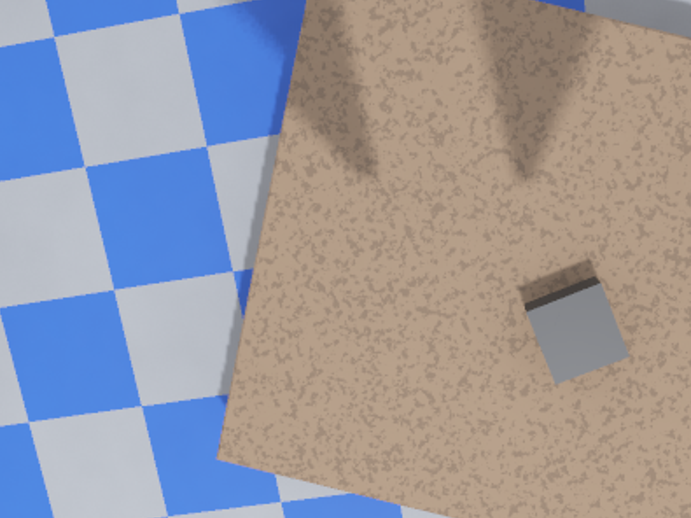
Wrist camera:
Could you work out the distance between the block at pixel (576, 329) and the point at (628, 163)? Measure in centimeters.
Best guess: 5.2 cm.

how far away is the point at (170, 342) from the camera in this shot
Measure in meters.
Approximately 0.306 m.

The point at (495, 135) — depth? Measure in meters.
0.247 m from the camera.

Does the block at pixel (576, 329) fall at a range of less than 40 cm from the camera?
Yes

